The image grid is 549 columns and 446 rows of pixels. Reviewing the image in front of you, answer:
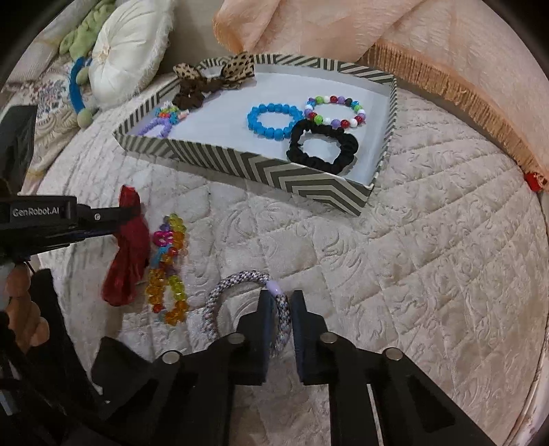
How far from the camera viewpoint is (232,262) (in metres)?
0.145

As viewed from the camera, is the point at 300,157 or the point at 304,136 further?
the point at 304,136

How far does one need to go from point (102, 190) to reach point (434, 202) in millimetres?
379

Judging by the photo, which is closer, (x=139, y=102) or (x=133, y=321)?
(x=133, y=321)

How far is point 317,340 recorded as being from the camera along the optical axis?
8.1 cm

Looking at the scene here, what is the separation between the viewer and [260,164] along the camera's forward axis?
0.140m

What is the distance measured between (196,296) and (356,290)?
4.24 inches

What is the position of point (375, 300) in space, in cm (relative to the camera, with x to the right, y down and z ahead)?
(6.4, 3.7, 12.3)

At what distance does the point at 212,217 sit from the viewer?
163 millimetres

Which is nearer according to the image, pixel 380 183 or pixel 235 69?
pixel 380 183

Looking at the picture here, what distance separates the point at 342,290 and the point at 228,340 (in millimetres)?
80

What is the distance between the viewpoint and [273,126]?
197mm

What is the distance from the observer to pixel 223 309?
131mm

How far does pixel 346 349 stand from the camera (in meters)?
0.071

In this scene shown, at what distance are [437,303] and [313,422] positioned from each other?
116 millimetres

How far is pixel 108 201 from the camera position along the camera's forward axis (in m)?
0.193

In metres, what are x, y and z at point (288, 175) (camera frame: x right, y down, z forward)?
(0.008, -0.047, 0.139)
